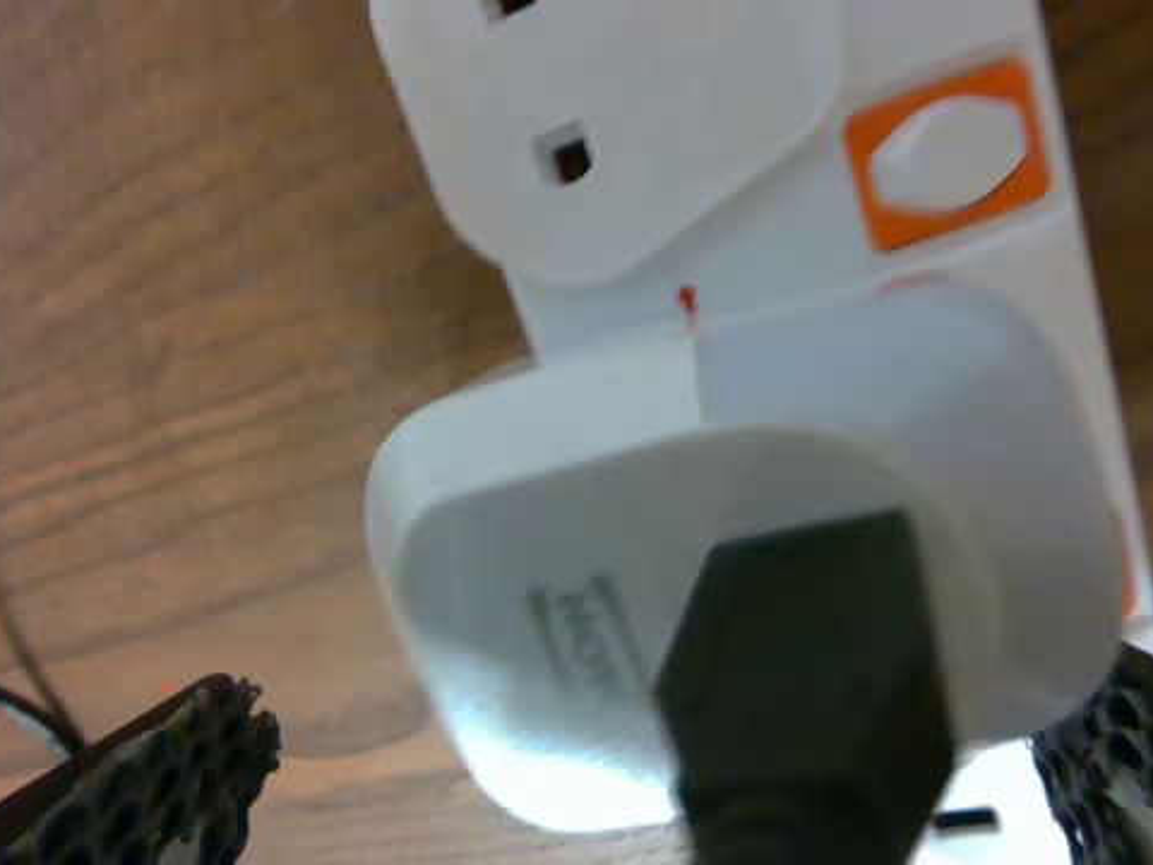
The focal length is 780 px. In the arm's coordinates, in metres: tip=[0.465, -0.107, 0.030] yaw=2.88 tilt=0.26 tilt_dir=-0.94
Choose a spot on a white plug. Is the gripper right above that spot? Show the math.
White plug: pixel (551, 599)
Where the gripper would land: (613, 715)
Error right in the picture ≈ -0.002 m
Error up in the picture ≈ 0.025 m
Picture right, in the arm's axes = (cos(yaw), sin(yaw)) = (cos(2.88), sin(2.88)) = (-0.966, 0.259)
Picture up, in the arm's axes = (-sin(yaw), cos(yaw)) = (-0.259, -0.966)
Move = error right × picture right + error up × picture up = -0.002 × (-0.966, 0.259) + 0.025 × (-0.259, -0.966) = (-0.005, -0.025) m
New position = tip + move = (0.465, -0.107) + (-0.005, -0.025) = (0.460, -0.132) m
Distance to move = √((-0.005)² + (-0.025)²) = 0.025 m
Lined up (within 0.02 m)? 0.025 ≥ 0.02, so no
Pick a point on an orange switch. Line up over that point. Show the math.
Orange switch: pixel (947, 157)
Where the gripper would land: (613, 715)
Error right in the picture ≈ 0.033 m
Error up in the picture ≈ 0.065 m
Picture right, in the arm's axes = (cos(yaw), sin(yaw)) = (cos(2.88), sin(2.88)) = (-0.966, 0.259)
Picture up, in the arm's axes = (-sin(yaw), cos(yaw)) = (-0.259, -0.966)
Move = error right × picture right + error up × picture up = 0.033 × (-0.966, 0.259) + 0.065 × (-0.259, -0.966) = (-0.049, -0.054) m
New position = tip + move = (0.465, -0.107) + (-0.049, -0.054) = (0.416, -0.161) m
Distance to move = √((-0.049)² + (-0.054)²) = 0.073 m
Lined up to begin with (within 0.02 m)? 0.073 ≥ 0.02, so no
